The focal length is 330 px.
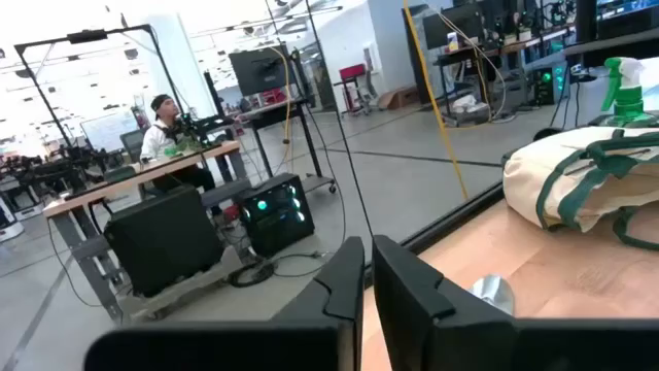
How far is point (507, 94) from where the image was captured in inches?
159.71

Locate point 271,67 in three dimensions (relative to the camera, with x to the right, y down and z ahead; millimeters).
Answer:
(-522, -1039, 2858)

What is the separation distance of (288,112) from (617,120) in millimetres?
2620

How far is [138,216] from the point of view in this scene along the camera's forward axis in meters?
1.959

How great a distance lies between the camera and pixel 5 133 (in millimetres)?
3390

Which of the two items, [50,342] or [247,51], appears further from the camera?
[247,51]

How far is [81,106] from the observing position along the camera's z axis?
284.1 centimetres

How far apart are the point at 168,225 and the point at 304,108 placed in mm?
1761

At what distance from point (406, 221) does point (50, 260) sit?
156.68 inches

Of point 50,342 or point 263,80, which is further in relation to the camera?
point 263,80

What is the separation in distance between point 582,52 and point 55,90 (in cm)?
358.5

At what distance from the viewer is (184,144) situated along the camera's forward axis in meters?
2.487

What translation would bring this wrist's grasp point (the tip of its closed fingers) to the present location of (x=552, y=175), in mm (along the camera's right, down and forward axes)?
(240, -34, 265)

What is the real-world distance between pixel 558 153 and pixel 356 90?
6.042 m

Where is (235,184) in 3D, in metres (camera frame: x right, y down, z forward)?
(-0.735, -0.027, 2.532)

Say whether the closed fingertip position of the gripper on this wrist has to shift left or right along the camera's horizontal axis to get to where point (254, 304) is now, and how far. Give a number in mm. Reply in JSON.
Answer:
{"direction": "left", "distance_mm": 455}

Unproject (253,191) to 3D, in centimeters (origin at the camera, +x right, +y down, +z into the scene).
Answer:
(-57.8, 1.9, 246.5)

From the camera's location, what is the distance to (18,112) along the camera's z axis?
3.377 meters

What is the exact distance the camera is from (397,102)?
20.381 ft

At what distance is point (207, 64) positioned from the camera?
4.552 m

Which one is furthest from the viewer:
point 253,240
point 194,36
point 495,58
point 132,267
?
point 194,36

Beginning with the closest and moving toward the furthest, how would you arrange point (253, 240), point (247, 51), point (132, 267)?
point (132, 267), point (253, 240), point (247, 51)

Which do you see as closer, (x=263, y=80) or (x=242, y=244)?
(x=242, y=244)

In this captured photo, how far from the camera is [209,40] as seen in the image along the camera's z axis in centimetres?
451.6

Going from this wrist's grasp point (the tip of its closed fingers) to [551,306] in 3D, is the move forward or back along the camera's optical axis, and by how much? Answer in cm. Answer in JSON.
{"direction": "forward", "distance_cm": 19.3}

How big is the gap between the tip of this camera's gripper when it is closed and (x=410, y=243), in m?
0.343

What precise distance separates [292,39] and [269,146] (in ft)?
8.007
